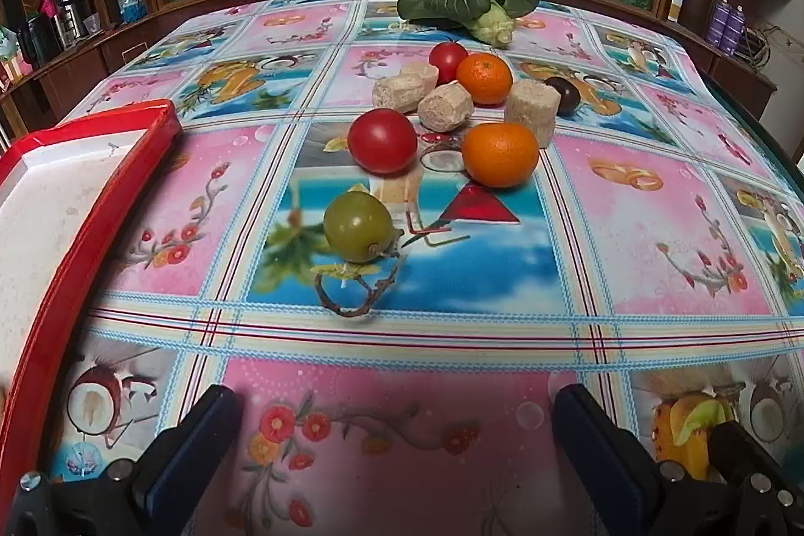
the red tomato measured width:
0.03m
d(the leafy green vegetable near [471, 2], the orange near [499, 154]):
0.24m
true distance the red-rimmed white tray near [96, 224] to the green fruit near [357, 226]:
0.12m
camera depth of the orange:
0.15m
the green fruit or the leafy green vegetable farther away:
The leafy green vegetable
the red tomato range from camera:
0.16m
